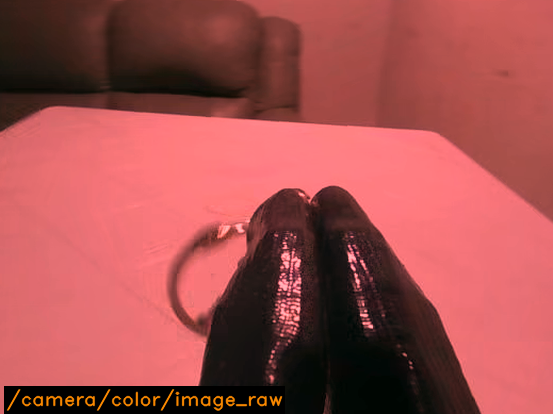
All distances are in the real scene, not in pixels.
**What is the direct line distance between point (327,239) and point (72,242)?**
38.1 cm.

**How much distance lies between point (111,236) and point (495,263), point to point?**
37.0 cm.

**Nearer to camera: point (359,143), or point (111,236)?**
Point (111,236).

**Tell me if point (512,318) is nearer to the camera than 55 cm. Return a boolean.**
True

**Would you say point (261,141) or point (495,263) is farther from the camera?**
Point (261,141).

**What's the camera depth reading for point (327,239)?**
7.5 cm.

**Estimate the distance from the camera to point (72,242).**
40.0 cm.

